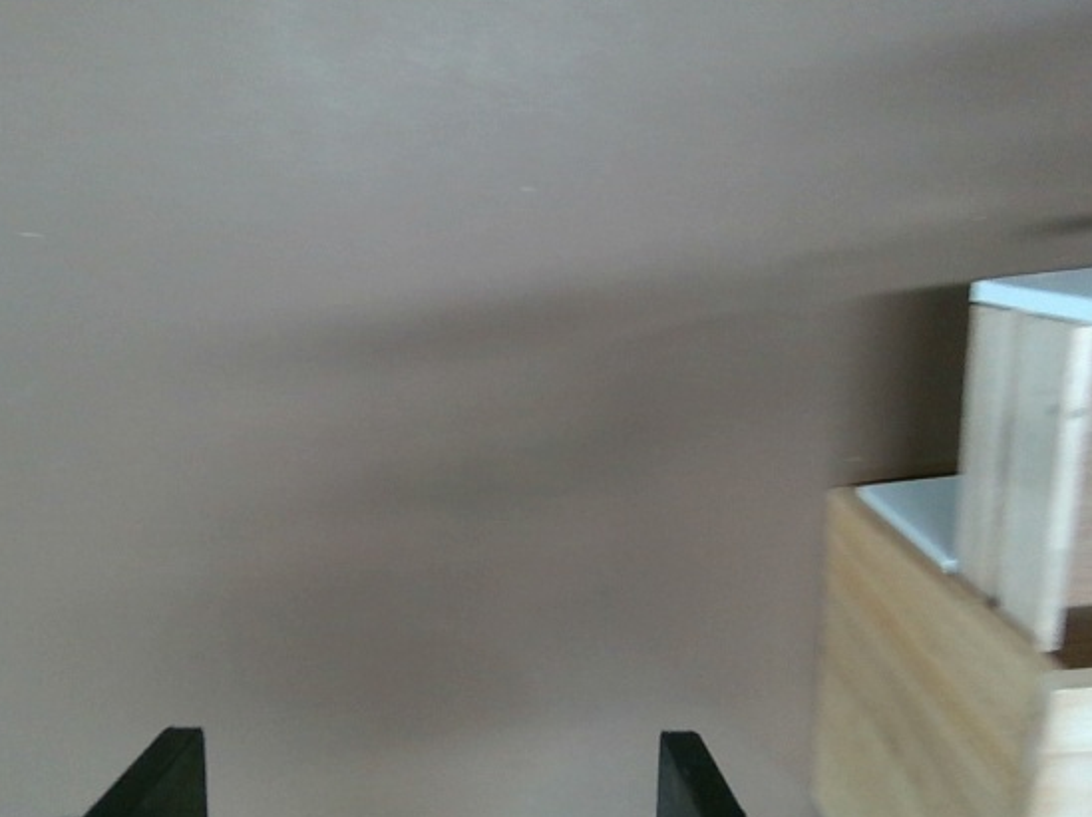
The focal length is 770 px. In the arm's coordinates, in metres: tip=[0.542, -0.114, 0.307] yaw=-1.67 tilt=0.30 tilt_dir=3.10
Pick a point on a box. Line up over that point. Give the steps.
Box: pixel (927, 708)
Going straight down, the gripper lands at: (454, 365)
Gap right in the image ≈ 0.237 m
Gap up in the image ≈ -0.152 m
Image right, in the arm's axes = (cos(yaw), sin(yaw)) = (cos(-1.67), sin(-1.67)) = (-0.099, -0.995)
Image up, in the arm's axes = (-sin(yaw), cos(yaw)) = (0.995, -0.099)
Move = gap right * image right + gap up * image up = 0.237 * (-0.099, -0.995) + (-0.152) * (0.995, -0.099) = (-0.175, -0.221) m
Target = tip + move = (0.542, -0.114) + (-0.175, -0.221) = (0.367, -0.335) m
Distance to move = sqrt((-0.175)^2 + (-0.221)^2) = 0.282 m
Lined up already (within 0.02 m)? 0.282 >= 0.02, so no
